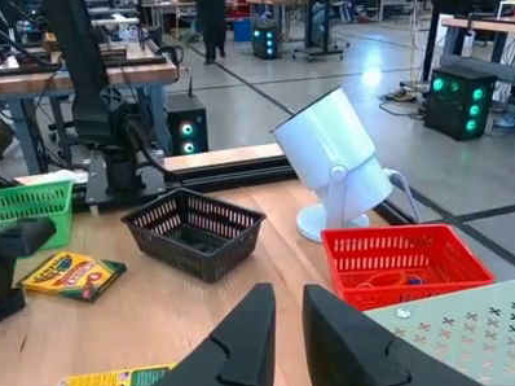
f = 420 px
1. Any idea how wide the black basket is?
6.5 inches
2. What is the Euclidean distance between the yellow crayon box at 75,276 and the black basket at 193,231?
6.7 inches
